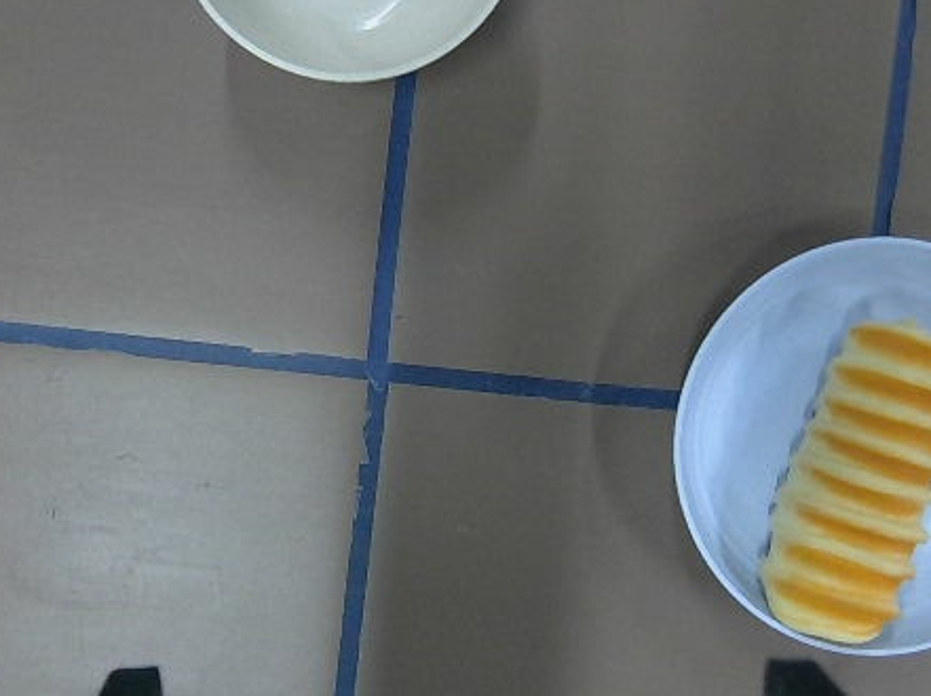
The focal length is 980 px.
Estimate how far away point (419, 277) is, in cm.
48.3
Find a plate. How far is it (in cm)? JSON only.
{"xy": [748, 391], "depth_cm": 48.6}
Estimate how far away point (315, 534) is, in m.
0.485
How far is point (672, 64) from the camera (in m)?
0.483
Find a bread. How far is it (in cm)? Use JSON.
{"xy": [856, 492], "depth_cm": 44.7}
